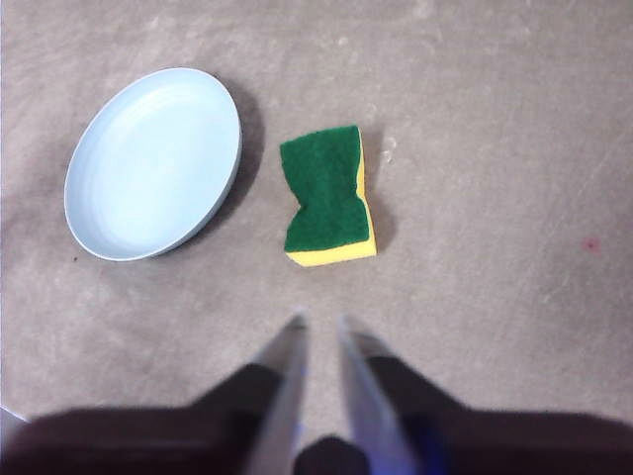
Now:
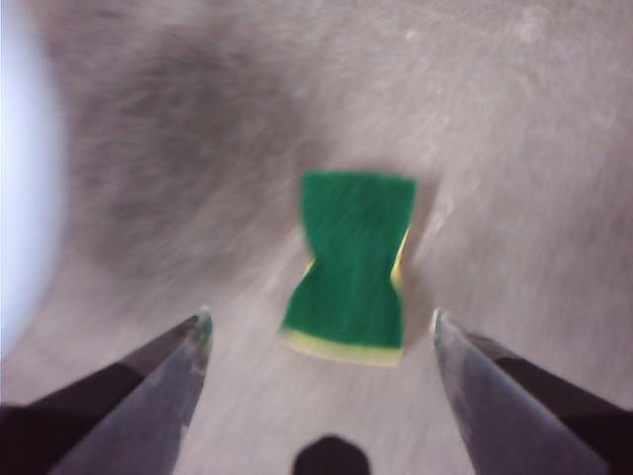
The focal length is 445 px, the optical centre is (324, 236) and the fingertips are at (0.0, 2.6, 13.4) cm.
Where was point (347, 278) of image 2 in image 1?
[324, 204]
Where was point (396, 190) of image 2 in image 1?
[345, 133]
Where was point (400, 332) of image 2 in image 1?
[367, 225]
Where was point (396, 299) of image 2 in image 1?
[360, 205]
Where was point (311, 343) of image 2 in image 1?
[308, 253]
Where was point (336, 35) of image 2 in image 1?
[290, 58]
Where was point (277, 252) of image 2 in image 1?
[279, 213]
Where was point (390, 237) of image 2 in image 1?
[348, 165]
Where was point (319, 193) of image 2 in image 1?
[292, 154]
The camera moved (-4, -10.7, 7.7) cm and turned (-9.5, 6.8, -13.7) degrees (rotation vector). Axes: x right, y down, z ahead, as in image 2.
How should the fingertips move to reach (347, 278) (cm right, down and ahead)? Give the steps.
In image 1: (324, 204)
Lens distortion: small
With the camera's turn undone = (324, 204) rotated by (9.5, -6.8, 13.7) degrees = (287, 123)
Disparity in y = 123 - 278 = -155 px
Pixels from centre = 123 - 236 = -113 px
Depth = (focal length * move down - pixels from centre * move ahead) / disparity = (445 * (-10.7) - (-113) * 7.7) / (-155) = (-4761.5 - (-870.1)) / (-155) = -3891.4 / (-155) = 25.1 cm
Right of the camera = (x - centre x) * depth / focal length = (347 - 324) * 25.1 / 445 = 1.3 cm
Down from the camera = (y - centre y) * depth / focal length = (278 - 236) * 25.1 / 445 = 2.4 cm
Offset = (right, down, depth) - fingertips = (1.3, 2.4, 25.1) - (0.0, 2.6, 13.4) = (1.3, -0.2, 11.7) cm
Between the fingers? no
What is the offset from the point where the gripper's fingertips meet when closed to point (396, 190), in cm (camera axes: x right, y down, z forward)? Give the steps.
In image 1: (345, 133)
Lens distortion: small
With the camera's turn undone = (345, 133) rotated by (9.5, -6.8, 13.7) degrees = (326, 54)
Disparity in y = 54 - 190 = -136 px
Pixels from centre = 54 - 236 = -182 px
Depth = (focal length * move down - pixels from centre * move ahead) / disparity = (445 * (-10.7) - (-182) * 7.7) / (-136) = (-4761.5 - (-1401.4)) / (-136) = -3360.1 / (-136) = 24.7 cm
Right of the camera = (x - centre x) * depth / focal length = (396 - 324) * 24.7 / 445 = 4.0 cm
Down from the camera = (y - centre y) * depth / focal length = (190 - 236) * 24.7 / 445 = -2.6 cm
Offset = (right, down, depth) - fingertips = (4.0, -2.6, 24.7) - (0.0, 2.6, 13.4) = (4.0, -5.2, 11.3) cm
Between the fingers? no
